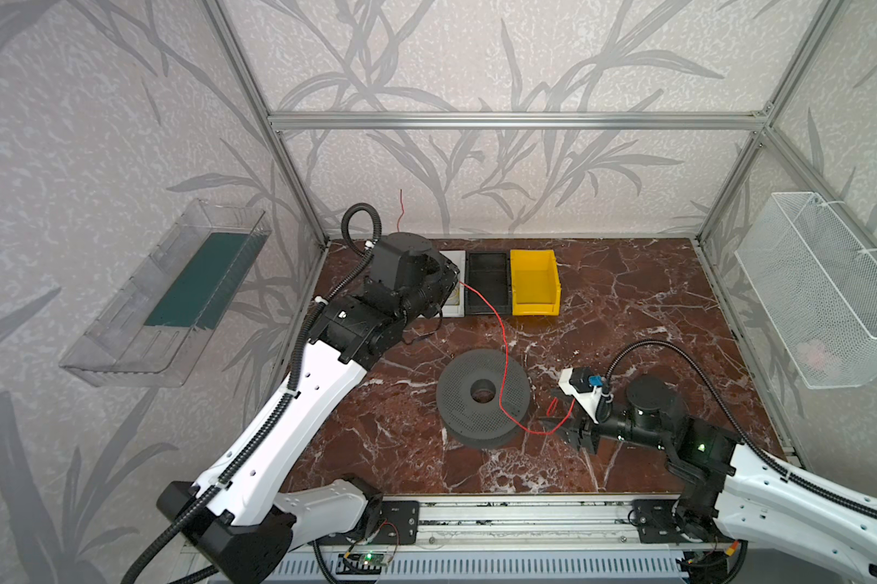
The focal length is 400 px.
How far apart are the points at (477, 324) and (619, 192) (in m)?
0.56
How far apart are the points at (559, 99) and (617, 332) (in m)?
0.59
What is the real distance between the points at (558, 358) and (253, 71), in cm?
95.2
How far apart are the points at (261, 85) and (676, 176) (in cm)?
107.4
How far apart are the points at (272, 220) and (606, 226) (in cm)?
95.2
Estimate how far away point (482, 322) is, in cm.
104.1
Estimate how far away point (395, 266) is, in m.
0.47
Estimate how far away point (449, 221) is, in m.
1.24
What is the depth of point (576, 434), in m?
0.63
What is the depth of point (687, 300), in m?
1.09
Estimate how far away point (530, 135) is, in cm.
102.6
